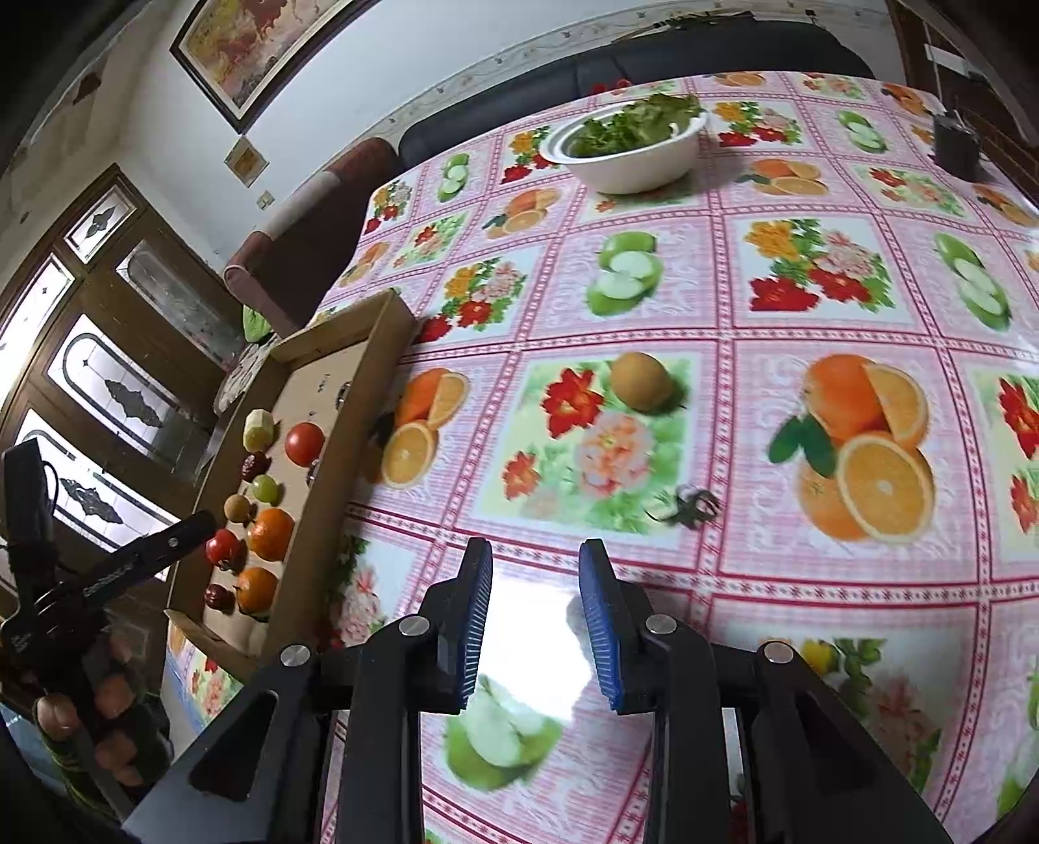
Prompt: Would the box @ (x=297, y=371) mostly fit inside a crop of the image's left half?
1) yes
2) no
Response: 1) yes

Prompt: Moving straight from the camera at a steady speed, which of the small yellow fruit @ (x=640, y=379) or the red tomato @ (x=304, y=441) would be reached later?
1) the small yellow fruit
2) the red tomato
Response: 2) the red tomato

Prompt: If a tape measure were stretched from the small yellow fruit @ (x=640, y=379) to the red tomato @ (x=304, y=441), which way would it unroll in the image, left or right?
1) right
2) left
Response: 2) left

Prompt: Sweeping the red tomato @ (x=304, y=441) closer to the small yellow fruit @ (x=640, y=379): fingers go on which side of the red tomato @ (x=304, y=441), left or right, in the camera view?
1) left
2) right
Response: 1) left

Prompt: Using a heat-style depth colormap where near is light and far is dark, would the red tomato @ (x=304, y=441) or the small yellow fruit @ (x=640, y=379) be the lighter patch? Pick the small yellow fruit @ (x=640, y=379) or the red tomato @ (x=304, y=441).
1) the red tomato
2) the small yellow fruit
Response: 2) the small yellow fruit

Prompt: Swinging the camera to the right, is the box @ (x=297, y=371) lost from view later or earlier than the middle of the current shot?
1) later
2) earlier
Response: 2) earlier

